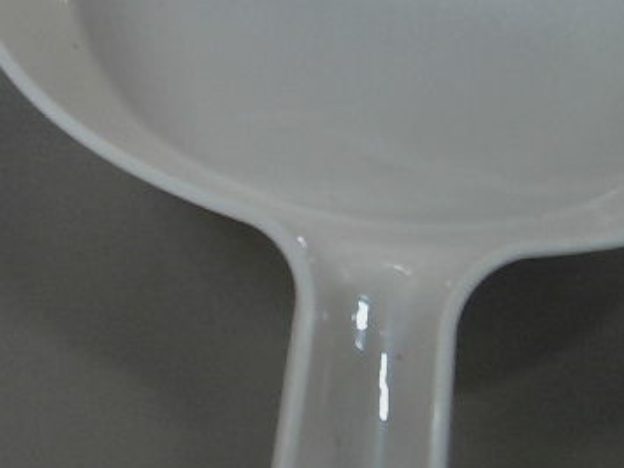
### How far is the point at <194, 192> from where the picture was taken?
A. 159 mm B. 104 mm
A

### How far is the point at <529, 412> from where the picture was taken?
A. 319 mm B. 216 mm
B

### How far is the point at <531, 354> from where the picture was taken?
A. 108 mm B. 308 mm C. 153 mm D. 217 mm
D

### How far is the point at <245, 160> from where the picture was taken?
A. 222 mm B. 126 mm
A

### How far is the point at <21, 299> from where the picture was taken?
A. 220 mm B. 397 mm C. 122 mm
A

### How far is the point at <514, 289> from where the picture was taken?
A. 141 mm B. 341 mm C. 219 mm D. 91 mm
C

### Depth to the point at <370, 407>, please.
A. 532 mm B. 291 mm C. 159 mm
C

